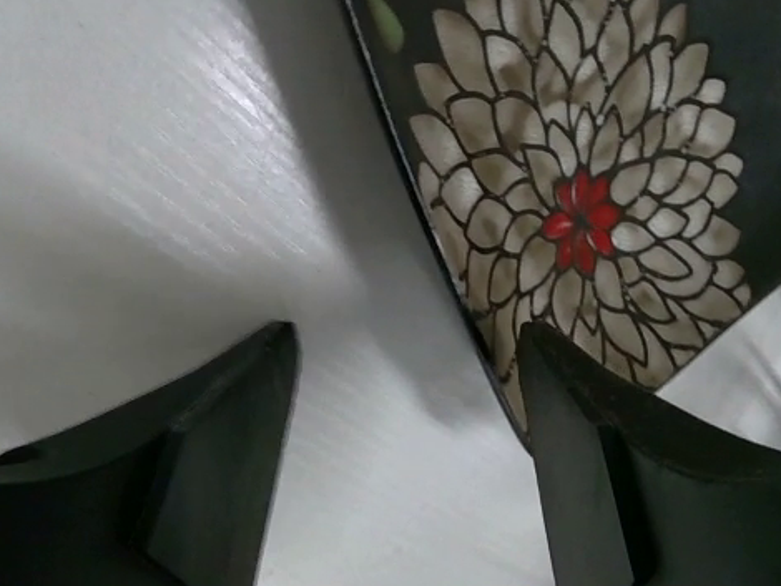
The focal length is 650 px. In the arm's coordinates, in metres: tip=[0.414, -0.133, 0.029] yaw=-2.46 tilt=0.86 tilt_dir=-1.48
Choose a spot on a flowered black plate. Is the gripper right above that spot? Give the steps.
Flowered black plate: pixel (640, 57)
Going straight down, the gripper lands at: (376, 318)
Gap right in the image ≈ 0.076 m
Gap up in the image ≈ 0.064 m
Image right, in the arm's axes = (cos(yaw), sin(yaw)) = (cos(-2.46), sin(-2.46)) = (-0.777, -0.630)
Image up, in the arm's axes = (-sin(yaw), cos(yaw)) = (0.630, -0.777)
Move = gap right · image right + gap up · image up = 0.076 · (-0.777, -0.630) + 0.064 · (0.630, -0.777) = (-0.019, -0.098) m
Target = tip + move = (0.414, -0.133) + (-0.019, -0.098) = (0.395, -0.231) m
Distance to move = √((-0.019)² + (-0.098)²) = 0.100 m
Lined up (within 0.02 m)? 0.100 ≥ 0.02, so no
